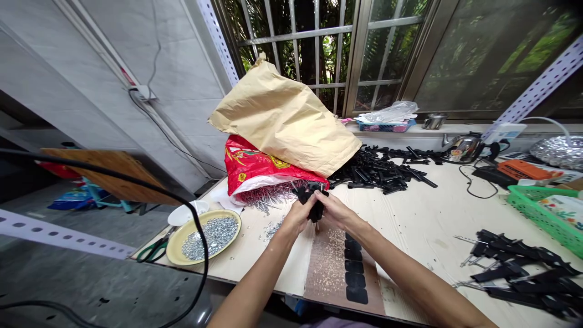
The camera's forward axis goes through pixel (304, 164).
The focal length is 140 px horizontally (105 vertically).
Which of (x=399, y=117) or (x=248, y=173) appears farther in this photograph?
(x=399, y=117)

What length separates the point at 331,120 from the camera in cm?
62.5

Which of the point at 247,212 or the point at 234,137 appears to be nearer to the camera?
the point at 247,212

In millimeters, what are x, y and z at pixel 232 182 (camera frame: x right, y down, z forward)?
(-276, 94, 554)

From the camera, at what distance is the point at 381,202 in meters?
0.522

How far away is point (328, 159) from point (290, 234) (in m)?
0.356

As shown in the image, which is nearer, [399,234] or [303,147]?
[399,234]

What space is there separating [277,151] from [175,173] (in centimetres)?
110.7

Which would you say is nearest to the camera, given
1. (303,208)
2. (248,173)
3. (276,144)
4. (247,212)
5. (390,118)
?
(303,208)

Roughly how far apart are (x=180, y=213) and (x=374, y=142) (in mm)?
1008

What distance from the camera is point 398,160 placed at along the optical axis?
0.760 meters

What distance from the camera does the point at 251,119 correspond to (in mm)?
665

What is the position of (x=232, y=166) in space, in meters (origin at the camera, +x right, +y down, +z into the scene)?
(-0.320, 0.013, 0.644)

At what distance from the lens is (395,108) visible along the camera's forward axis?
0.740 meters

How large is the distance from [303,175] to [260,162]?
0.229m

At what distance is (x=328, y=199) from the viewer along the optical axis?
33.0cm

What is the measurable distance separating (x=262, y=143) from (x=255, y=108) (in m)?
0.211

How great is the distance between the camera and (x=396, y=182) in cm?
57.6

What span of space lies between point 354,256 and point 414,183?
46.8 centimetres

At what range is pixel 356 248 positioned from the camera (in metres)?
0.364

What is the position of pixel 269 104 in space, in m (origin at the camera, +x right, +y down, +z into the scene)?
(-0.148, -0.338, 0.616)

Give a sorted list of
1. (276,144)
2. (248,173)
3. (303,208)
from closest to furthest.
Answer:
(303,208)
(248,173)
(276,144)

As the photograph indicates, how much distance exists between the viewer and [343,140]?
62.4cm
